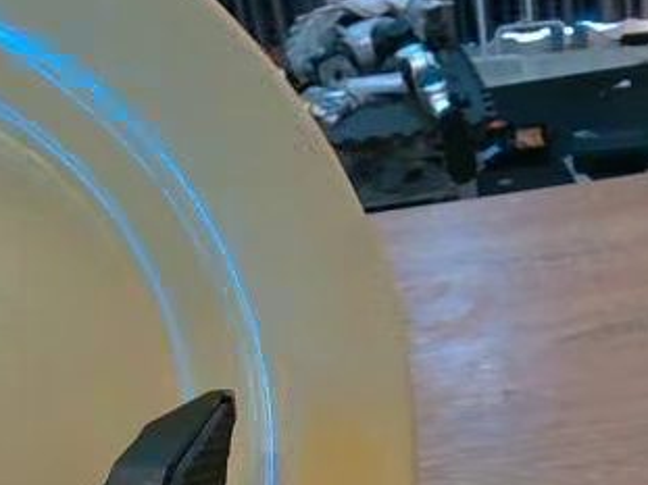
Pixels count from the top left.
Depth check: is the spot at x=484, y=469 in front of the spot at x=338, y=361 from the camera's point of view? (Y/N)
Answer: N
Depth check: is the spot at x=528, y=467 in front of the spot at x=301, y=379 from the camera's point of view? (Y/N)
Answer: N
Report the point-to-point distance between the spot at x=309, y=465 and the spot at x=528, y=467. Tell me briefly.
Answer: They're about 23.1 centimetres apart.
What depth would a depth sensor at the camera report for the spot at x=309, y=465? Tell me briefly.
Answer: It's 13.5 centimetres away.
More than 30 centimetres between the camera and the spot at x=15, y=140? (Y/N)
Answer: N
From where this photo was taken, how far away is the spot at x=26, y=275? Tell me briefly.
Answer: It's about 13.1 centimetres away.
